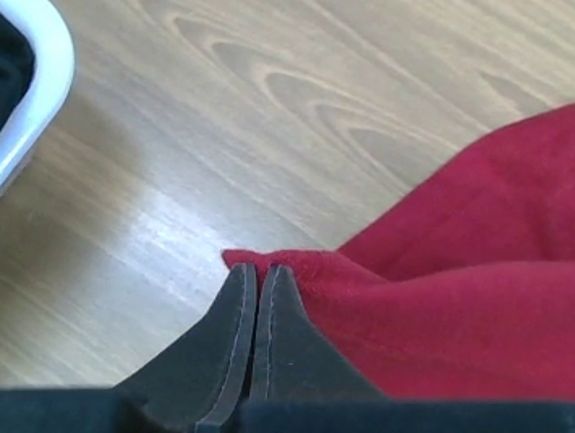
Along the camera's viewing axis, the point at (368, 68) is 37.2 cm out.
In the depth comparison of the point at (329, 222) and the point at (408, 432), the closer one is the point at (408, 432).
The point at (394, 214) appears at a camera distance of 35.4 cm.
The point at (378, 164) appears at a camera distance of 36.1 cm.
